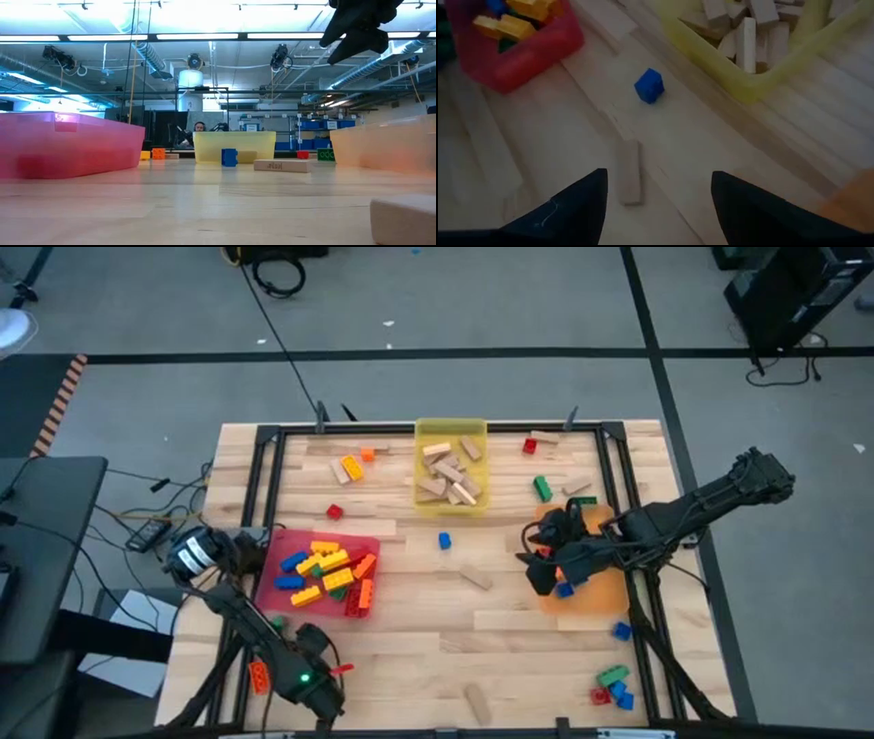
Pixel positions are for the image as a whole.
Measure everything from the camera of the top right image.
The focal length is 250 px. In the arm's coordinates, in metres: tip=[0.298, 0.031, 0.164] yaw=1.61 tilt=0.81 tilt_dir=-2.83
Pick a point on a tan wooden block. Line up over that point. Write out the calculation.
Tan wooden block: at (631, 172)
Going straight down, the gripper lands at: (693, 216)
Error right in the image: about -0.067 m
Error up in the image: about 0.050 m
Image right, in the arm's axes = (cos(yaw), sin(yaw)) = (cos(1.61), sin(1.61)) = (-0.039, 0.999)
Image up, in the arm's axes = (-sin(yaw), cos(yaw)) = (-0.999, -0.039)
Move = error right * image right + error up * image up = -0.067 * (-0.039, 0.999) + 0.050 * (-0.999, -0.039) = (-0.047, -0.069) m
Target = tip + move = (0.298, 0.031) + (-0.047, -0.069) = (0.251, -0.038) m
Length of the move = sqrt((-0.047)^2 + (-0.069)^2) = 0.083 m
Lined up already (within 0.02 m)? 0.083 >= 0.02, so no
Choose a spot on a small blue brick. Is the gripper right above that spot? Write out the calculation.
Small blue brick: at (649, 84)
Going straight down, the gripper lands at: (693, 216)
Error right in the image: about -0.039 m
Error up in the image: about 0.156 m
Image right, in the arm's axes = (cos(yaw), sin(yaw)) = (cos(1.61), sin(1.61)) = (-0.039, 0.999)
Image up, in the arm's axes = (-sin(yaw), cos(yaw)) = (-0.999, -0.039)
Move = error right * image right + error up * image up = -0.039 * (-0.039, 0.999) + 0.156 * (-0.999, -0.039) = (-0.154, -0.045) m
Target = tip + move = (0.298, 0.031) + (-0.154, -0.045) = (0.144, -0.014) m
Length of the move = sqrt((-0.154)^2 + (-0.045)^2) = 0.160 m
Lined up (within 0.02 m)? 0.160 >= 0.02, so no
